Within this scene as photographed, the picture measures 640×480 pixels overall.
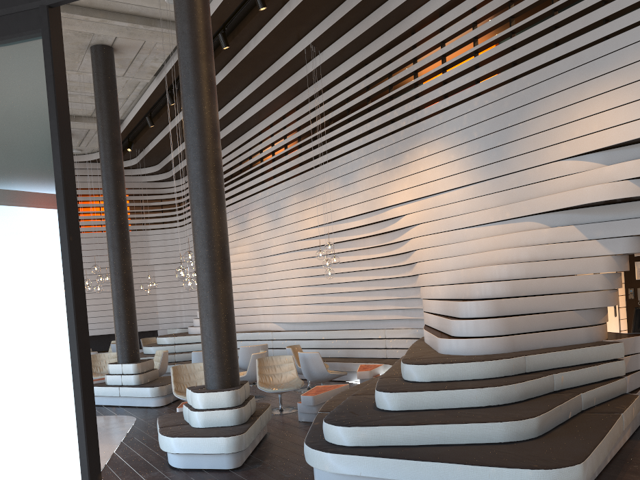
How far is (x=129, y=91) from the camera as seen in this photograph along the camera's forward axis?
1309 centimetres

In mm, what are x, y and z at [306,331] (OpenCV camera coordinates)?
(-273, 1824, 11905)

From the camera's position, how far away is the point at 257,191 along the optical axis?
44.2 ft

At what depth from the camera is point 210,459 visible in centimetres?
562

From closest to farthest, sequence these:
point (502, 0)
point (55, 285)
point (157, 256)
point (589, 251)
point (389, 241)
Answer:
point (55, 285) → point (589, 251) → point (502, 0) → point (389, 241) → point (157, 256)

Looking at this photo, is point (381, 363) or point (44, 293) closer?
point (44, 293)

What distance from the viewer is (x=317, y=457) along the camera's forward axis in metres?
4.71

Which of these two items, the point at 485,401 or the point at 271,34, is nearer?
the point at 485,401

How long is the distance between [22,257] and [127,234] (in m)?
8.91

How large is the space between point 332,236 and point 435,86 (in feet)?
11.3

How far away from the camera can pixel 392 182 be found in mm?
9280

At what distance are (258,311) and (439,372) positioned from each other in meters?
8.37

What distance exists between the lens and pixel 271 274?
1298 centimetres

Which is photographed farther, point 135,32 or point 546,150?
point 135,32

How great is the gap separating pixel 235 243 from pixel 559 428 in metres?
10.8

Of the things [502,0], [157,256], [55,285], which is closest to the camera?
[55,285]

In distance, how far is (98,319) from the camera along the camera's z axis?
58.3 feet

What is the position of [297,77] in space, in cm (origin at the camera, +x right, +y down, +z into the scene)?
(-40, -286, 1111)

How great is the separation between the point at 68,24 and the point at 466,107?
616cm

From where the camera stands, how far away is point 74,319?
1.62m

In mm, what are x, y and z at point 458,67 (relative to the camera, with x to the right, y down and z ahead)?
(1775, -2193, 8068)

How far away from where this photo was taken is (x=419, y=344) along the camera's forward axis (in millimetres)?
7396

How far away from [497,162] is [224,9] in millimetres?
4761
